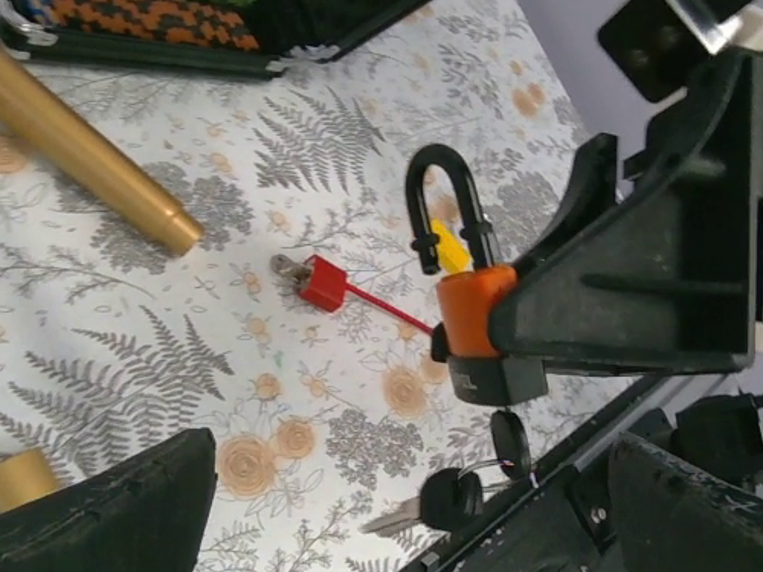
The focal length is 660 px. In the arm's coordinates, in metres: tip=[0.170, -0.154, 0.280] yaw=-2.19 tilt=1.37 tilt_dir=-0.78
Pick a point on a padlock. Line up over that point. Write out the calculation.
Padlock: at (19, 481)
Going straight down, the gripper lands at: (104, 569)
Error right in the picture ~ -0.050 m
Error up in the picture ~ 0.038 m
Picture right, in the arm's axes = (cos(yaw), sin(yaw)) = (cos(-2.19), sin(-2.19)) = (-0.580, -0.814)
Picture up, in the arm's axes = (-sin(yaw), cos(yaw)) = (0.814, -0.580)
Move = error right * picture right + error up * picture up = -0.050 * (-0.580, -0.814) + 0.038 * (0.814, -0.580) = (0.060, 0.019) m
Target = tip + move = (0.170, -0.154) + (0.060, 0.019) = (0.230, -0.135) m
Distance to move = sqrt(0.060**2 + 0.019**2) = 0.063 m
Lined up already (within 0.02 m)? 0.063 >= 0.02, so no
